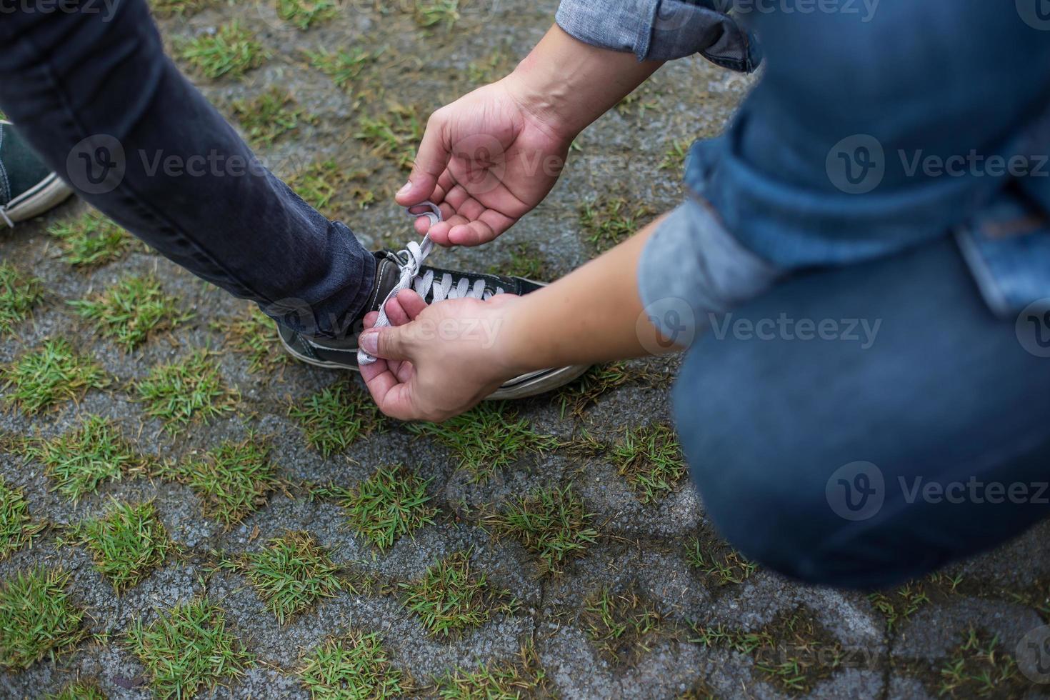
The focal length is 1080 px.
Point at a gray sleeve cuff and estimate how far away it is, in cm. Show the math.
Location: (696, 273)
Edge pixels: (656, 326), (728, 232)
Apparent size = sqrt((728 - 656)**2 + (326 - 232)**2) = 118 px
Physical size ~ 7.3 cm
Depth = focal length * physical size / apparent size = 1080 * 7.3 / 118 = 66.8 cm
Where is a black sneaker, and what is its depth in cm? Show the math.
Location: (431, 293)
Edge pixels: (277, 324), (586, 366)
Apparent size = sqrt((586 - 277)**2 + (366 - 324)**2) = 312 px
Physical size ~ 27.3 cm
Depth = focal length * physical size / apparent size = 1080 * 27.3 / 312 = 94.5 cm
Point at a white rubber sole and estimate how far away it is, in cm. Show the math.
Location: (500, 393)
Edge pixels: (286, 350), (586, 371)
Apparent size = sqrt((586 - 286)**2 + (371 - 350)**2) = 301 px
Physical size ~ 26.0 cm
Depth = focal length * physical size / apparent size = 1080 * 26.0 / 301 = 93.3 cm
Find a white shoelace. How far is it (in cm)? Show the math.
Location: (426, 277)
Edge pixels: (370, 363), (439, 210)
Apparent size = sqrt((439 - 370)**2 + (363 - 210)**2) = 168 px
Physical size ~ 14.8 cm
Depth = focal length * physical size / apparent size = 1080 * 14.8 / 168 = 95.1 cm
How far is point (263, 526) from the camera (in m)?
0.93
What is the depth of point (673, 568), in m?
0.88
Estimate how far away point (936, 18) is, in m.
0.58
